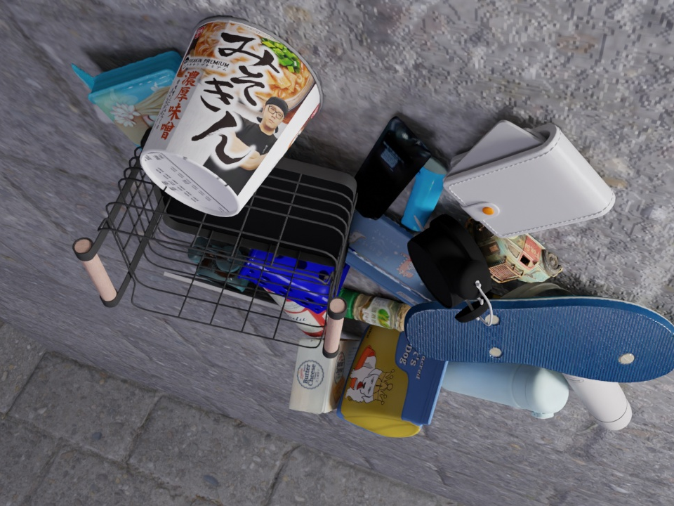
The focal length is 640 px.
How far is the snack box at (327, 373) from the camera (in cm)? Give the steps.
Opposite edges: (321, 340), (309, 413)
Actual span ≈ 11.6 cm
Span in the image = sqrt((321 - 309)^2 + (413 - 340)^2) = 74 px
Depth = focal length * actual span / span in the image = 640 * 11.6 / 74 = 100.3 cm
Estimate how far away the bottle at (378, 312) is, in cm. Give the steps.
Opposite edges: (339, 295), (407, 311)
Actual span ≈ 9.9 cm
Span in the image = sqrt((407 - 339)^2 + (311 - 295)^2) = 70 px
Depth = focal length * actual span / span in the image = 640 * 9.9 / 70 = 90.5 cm
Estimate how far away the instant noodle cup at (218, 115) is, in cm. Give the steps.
Opposite edges: (274, 35), (188, 206)
Actual span ≈ 15.8 cm
Span in the image = sqrt((274 - 188)^2 + (206 - 35)^2) = 191 px
Depth = focal length * actual span / span in the image = 640 * 15.8 / 191 = 52.9 cm
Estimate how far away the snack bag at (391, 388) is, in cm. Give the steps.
Opposite edges: (404, 333), (371, 431)
Actual span ≈ 14.7 cm
Span in the image = sqrt((404 - 371)^2 + (431 - 333)^2) = 103 px
Depth = focal length * actual span / span in the image = 640 * 14.7 / 103 = 91.3 cm
